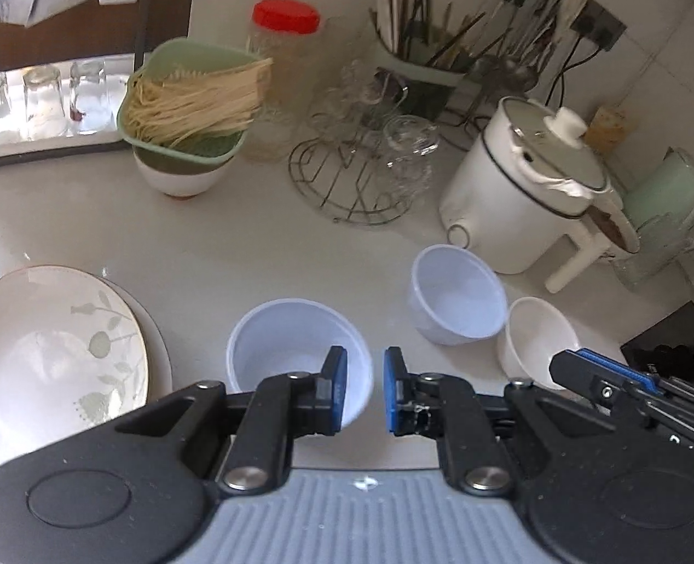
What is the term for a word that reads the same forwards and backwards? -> A palindrome
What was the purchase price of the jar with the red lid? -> The photo cannot show that.
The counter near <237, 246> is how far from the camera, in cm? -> 42.5cm
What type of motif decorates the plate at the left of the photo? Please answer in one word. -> Floral
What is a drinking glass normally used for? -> A drinking glass is normally used to hold beverages for drinking.
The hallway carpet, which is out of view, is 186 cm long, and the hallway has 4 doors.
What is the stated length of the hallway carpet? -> 186 cm
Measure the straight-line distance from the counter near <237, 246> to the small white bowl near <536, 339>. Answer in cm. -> 37.5cm
